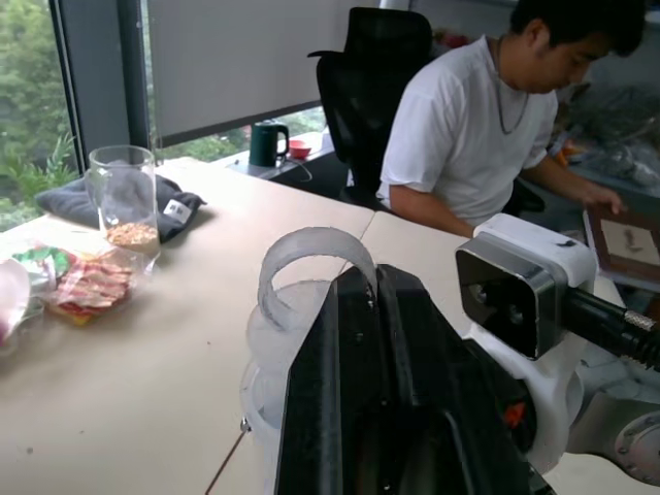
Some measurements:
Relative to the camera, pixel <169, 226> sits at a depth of 49.9 cm.
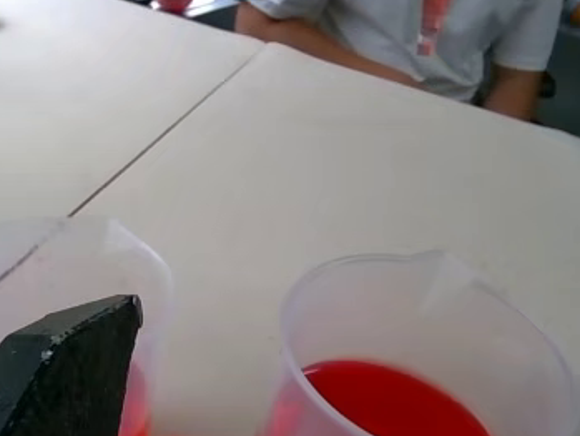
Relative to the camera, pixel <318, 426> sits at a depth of 16.2 cm.
